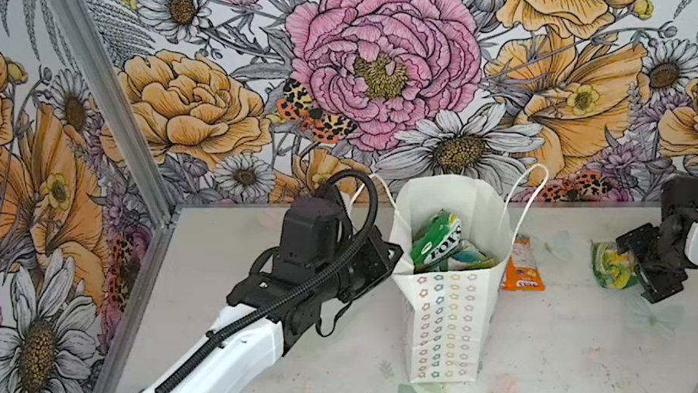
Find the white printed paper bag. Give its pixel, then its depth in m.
(448, 314), 0.853 m
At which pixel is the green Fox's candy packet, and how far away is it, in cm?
(467, 254), 89.4 cm
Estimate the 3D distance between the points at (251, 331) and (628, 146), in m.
0.89
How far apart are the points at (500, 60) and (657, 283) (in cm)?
46.6
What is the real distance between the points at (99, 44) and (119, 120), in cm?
14.2
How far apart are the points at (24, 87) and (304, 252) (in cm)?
54.3
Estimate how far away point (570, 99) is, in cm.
107.7
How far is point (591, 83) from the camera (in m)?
1.05
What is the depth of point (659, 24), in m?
0.97
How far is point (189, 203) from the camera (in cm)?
126.7
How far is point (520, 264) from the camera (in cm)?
110.8
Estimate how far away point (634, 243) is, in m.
0.97
